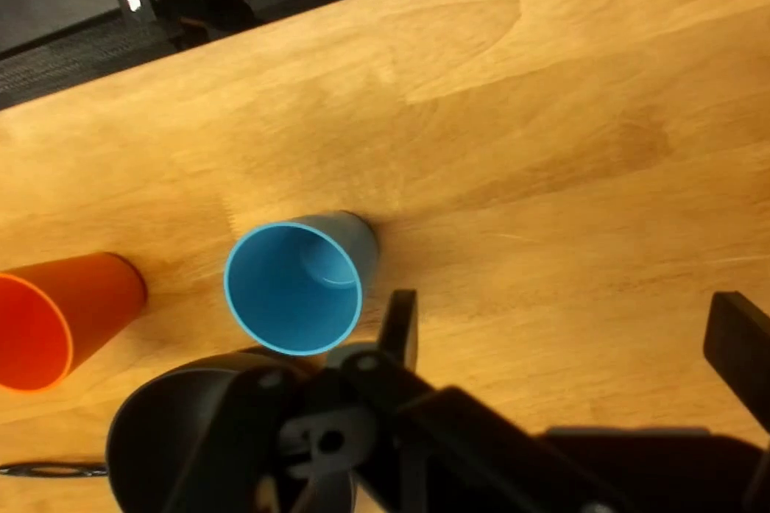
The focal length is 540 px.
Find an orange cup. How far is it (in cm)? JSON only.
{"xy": [62, 304], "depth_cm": 31.7}
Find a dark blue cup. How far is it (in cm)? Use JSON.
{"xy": [301, 263], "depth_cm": 37.0}
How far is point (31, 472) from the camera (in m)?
0.453
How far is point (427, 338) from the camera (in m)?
0.386
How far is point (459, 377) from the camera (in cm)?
39.2
